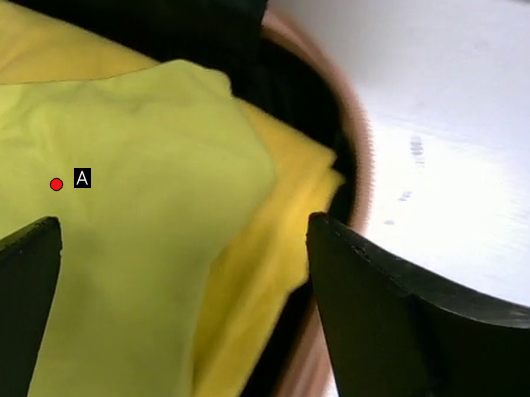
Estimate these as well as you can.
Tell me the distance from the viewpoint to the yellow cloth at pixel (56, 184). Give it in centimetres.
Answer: 21
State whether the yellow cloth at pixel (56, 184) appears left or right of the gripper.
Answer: left
